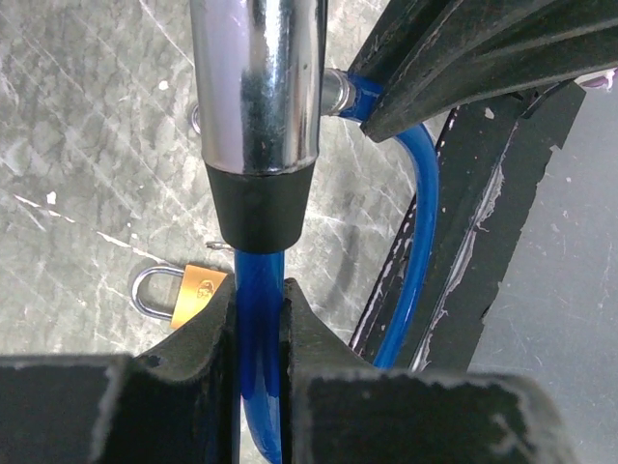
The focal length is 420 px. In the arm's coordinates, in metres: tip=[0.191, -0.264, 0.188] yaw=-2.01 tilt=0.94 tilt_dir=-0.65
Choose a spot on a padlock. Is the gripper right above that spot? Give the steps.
Padlock: pixel (201, 282)
Spot straight below the gripper: (212, 261)
Gap right in the image ~ -0.009 m
Gap up in the image ~ -0.015 m
Image right, in the arm's axes = (cos(yaw), sin(yaw)) = (cos(-2.01), sin(-2.01)) = (-0.425, -0.905)
Image up, in the arm's axes = (-sin(yaw), cos(yaw)) = (0.905, -0.425)
Move = gap right * image right + gap up * image up = -0.009 * (-0.425, -0.905) + (-0.015) * (0.905, -0.425) = (-0.010, 0.015) m
Target = tip + move = (0.191, -0.264) + (-0.010, 0.015) = (0.181, -0.249) m
Distance to move = sqrt((-0.010)**2 + 0.015**2) = 0.018 m
Lined up (within 0.02 m)? 0.018 < 0.02, so yes
